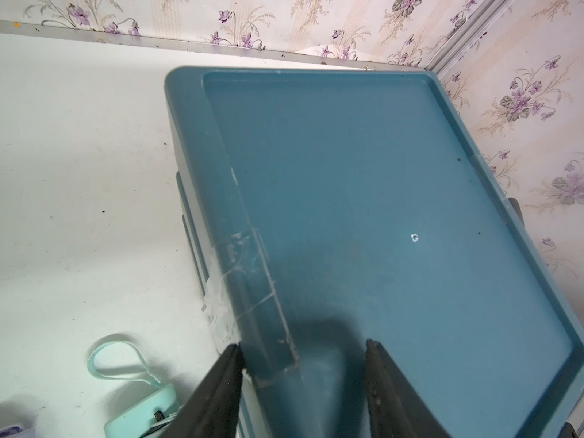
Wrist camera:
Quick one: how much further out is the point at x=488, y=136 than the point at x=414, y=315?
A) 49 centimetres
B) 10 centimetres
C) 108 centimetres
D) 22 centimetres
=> A
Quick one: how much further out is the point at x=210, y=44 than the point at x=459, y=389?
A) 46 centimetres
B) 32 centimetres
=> B
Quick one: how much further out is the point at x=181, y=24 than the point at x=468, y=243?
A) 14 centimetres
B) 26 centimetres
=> B
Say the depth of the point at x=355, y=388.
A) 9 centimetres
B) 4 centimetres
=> A
